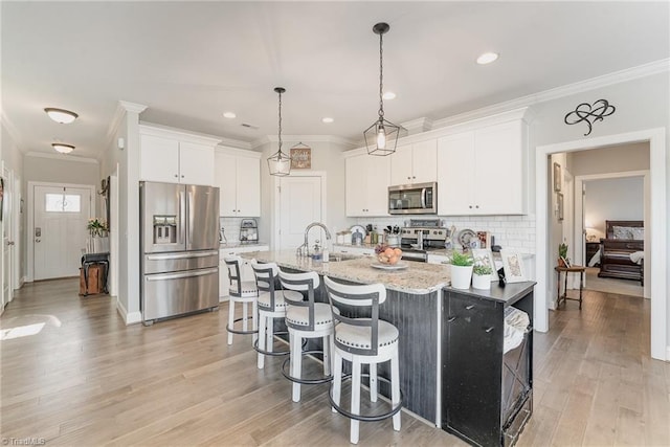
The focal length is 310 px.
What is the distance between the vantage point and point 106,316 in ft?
13.9

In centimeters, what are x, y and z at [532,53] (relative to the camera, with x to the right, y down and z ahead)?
(173, -149, 272)

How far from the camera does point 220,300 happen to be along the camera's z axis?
493 cm

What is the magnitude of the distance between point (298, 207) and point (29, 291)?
202 inches

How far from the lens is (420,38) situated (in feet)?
8.11

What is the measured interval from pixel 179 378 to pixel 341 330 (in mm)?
1582

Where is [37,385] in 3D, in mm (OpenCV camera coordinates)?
(-2372, 1293, 2469)

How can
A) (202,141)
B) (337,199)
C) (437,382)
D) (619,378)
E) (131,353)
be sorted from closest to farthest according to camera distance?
(437,382) → (619,378) → (131,353) → (202,141) → (337,199)

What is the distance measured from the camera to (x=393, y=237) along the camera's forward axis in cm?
471

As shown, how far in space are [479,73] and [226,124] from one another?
3491mm

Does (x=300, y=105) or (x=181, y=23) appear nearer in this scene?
(x=181, y=23)

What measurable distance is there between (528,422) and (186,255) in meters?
4.01

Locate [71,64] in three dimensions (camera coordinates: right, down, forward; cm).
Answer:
(-242, -146, 285)

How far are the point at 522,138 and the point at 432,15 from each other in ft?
6.97

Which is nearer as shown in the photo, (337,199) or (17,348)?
(17,348)

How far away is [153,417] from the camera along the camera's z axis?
6.82ft

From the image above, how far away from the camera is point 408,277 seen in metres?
2.05

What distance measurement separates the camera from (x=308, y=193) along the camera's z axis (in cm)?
538

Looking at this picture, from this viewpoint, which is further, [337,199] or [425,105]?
[337,199]

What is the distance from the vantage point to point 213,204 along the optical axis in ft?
14.6

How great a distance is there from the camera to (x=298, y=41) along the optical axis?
249 centimetres

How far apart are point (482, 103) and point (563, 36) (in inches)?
56.2

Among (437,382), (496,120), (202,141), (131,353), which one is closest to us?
(437,382)
